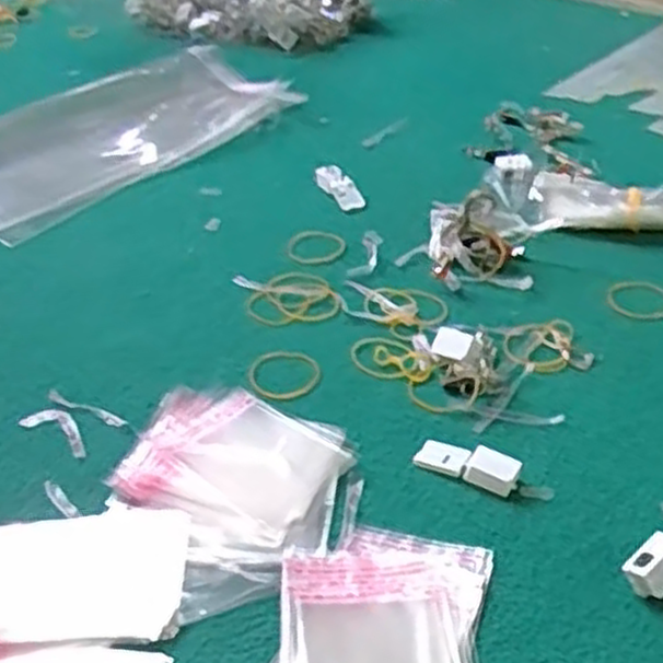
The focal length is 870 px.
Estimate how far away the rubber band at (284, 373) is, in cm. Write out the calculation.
Opposite edges: (245, 376), (322, 376)
Physical span: about 4.7 cm
Apparent span = 322 - 245 = 77 px
Depth = focal length * physical span / apparent span = 870 * 4.7 / 77 = 53.1 cm
